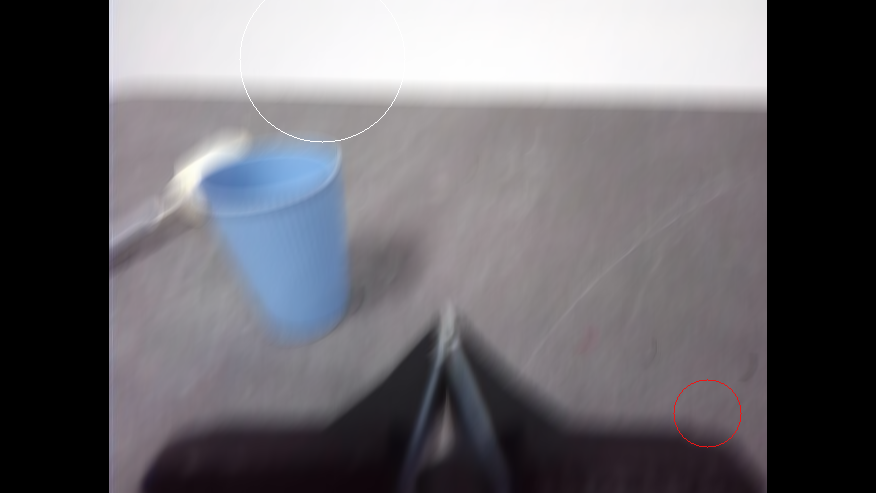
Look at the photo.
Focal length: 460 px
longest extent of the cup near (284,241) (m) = 0.125
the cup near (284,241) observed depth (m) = 0.263
